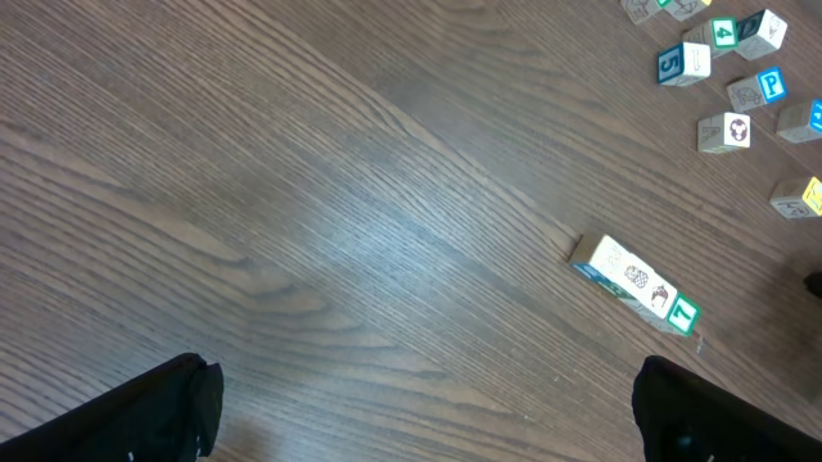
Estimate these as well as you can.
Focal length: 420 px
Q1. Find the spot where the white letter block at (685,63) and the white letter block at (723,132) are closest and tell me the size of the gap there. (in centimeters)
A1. 3.6 cm.

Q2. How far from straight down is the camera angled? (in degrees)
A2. 15 deg.

